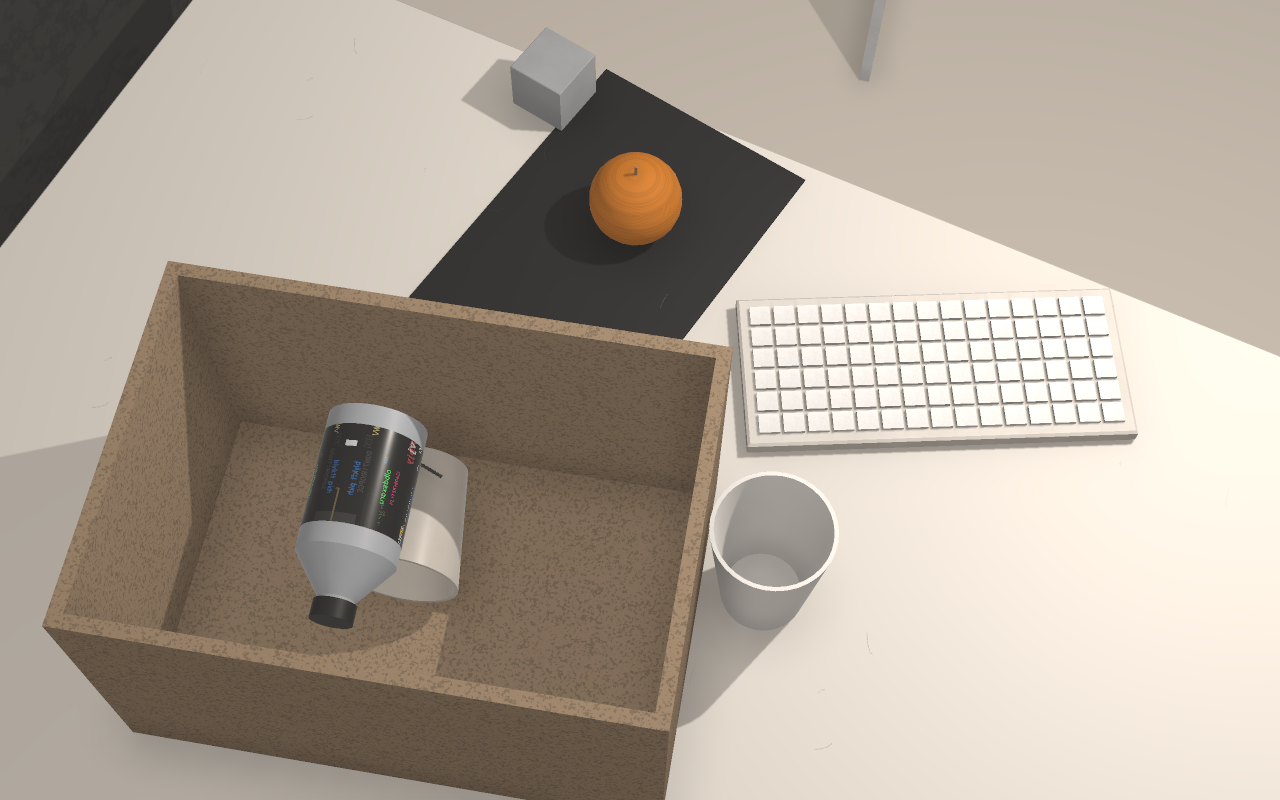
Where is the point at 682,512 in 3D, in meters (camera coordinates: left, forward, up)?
(-0.032, 1.320, -0.085)

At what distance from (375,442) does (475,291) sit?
10.39 inches

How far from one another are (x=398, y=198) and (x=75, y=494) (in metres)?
0.353

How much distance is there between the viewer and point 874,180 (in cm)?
234.4

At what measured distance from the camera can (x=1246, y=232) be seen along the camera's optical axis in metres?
2.312

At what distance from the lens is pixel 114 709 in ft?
3.915

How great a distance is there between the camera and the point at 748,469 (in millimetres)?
1340

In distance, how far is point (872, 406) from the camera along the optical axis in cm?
134.7

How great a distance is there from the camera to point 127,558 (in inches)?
45.13

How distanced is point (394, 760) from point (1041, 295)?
2.048 ft

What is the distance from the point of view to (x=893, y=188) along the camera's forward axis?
7.671 ft

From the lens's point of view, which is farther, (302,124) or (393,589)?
(302,124)

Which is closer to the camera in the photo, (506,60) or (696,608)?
(696,608)

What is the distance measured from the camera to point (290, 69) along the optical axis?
4.954 feet

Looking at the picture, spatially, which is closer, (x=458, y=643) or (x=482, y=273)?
(x=458, y=643)

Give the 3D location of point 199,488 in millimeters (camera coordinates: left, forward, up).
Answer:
(321, 1275, -64)

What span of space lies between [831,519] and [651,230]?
31.1 centimetres
